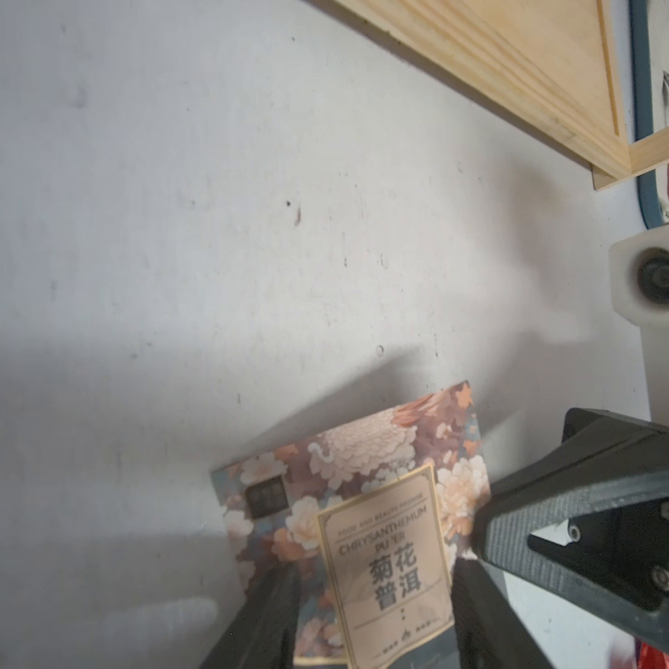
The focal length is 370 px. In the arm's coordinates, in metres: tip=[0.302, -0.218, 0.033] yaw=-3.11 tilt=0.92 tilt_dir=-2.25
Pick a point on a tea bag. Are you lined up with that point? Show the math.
Tea bag: at (374, 522)
Going straight down, the gripper lands at: (331, 559)
Error right in the image ≈ 0.014 m
Error up in the image ≈ 0.008 m
Image right, in the arm's axes = (cos(yaw), sin(yaw)) = (cos(-3.11), sin(-3.11)) = (-1.000, -0.032)
Image up, in the arm's axes = (-sin(yaw), cos(yaw)) = (0.032, -1.000)
Move = error right × image right + error up × image up = 0.014 × (-1.000, -0.032) + 0.008 × (0.032, -1.000) = (-0.014, -0.008) m
Goal = tip + move = (0.302, -0.218) + (-0.014, -0.008) = (0.288, -0.226) m
Length of the move = √((-0.014)² + (-0.008)²) = 0.016 m
Lined up (within 0.02 m)? 0.016 < 0.02, so yes
